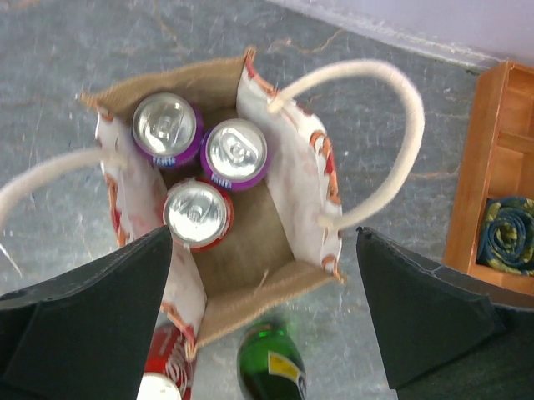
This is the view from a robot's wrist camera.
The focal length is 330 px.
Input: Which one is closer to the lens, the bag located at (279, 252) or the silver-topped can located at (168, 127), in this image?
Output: silver-topped can
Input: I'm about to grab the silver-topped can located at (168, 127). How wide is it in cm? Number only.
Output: 6.4
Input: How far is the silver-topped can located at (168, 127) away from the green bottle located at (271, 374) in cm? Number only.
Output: 23.3
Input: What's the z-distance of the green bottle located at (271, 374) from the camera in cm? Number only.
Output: 28.1
